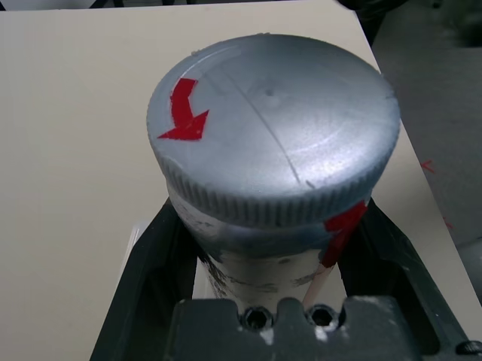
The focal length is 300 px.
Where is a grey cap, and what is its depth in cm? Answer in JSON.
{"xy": [273, 128], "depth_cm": 6.6}
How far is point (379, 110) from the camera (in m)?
0.07
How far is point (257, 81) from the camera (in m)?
0.07
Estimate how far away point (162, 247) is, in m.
0.08
